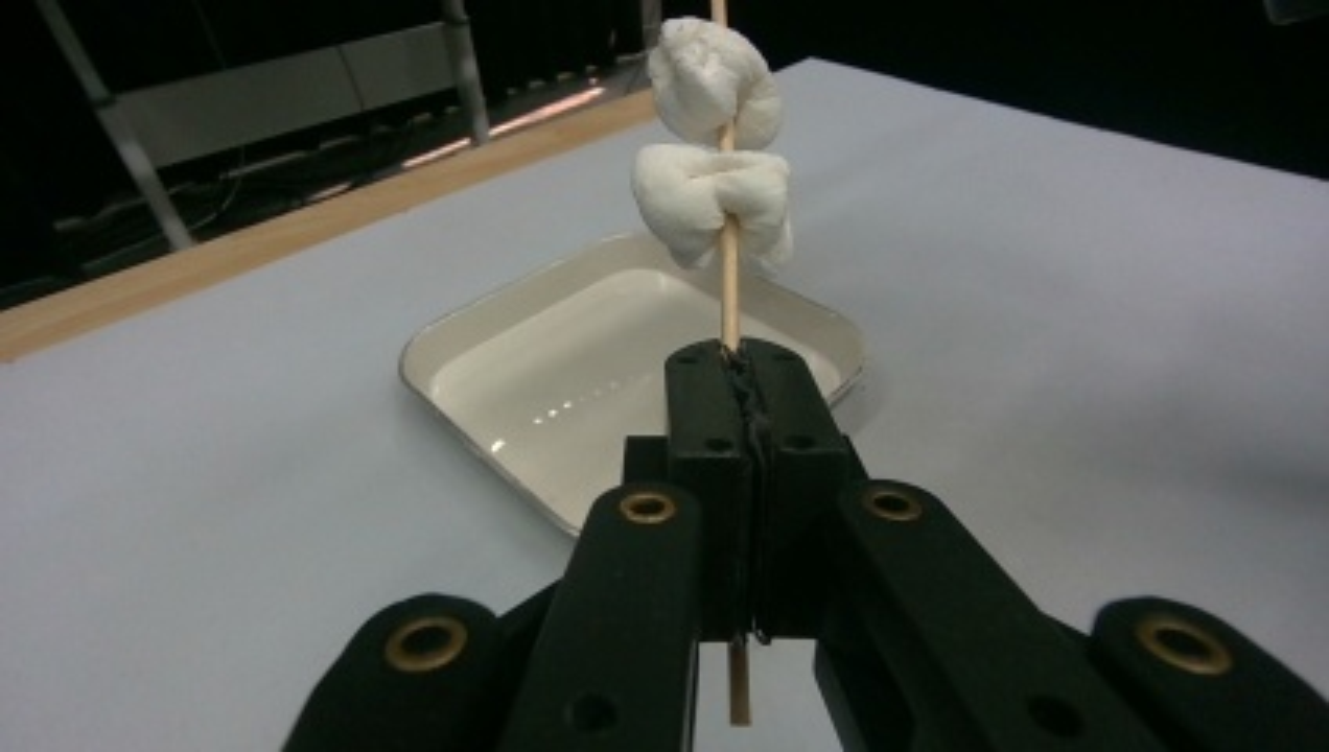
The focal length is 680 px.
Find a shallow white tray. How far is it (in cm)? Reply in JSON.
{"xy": [537, 365], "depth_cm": 29.7}
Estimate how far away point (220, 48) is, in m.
1.585
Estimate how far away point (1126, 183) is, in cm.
41.2
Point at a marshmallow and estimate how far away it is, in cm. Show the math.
Location: (713, 83)
Endpoints: (653, 84), (772, 84)
Size in the image = 772 - 653 = 119 px
Real size ≈ 1.8 cm
Depth = focal length · real size / size in the image = 680 · 1.8 / 119 = 10.3 cm
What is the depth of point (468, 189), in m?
0.431
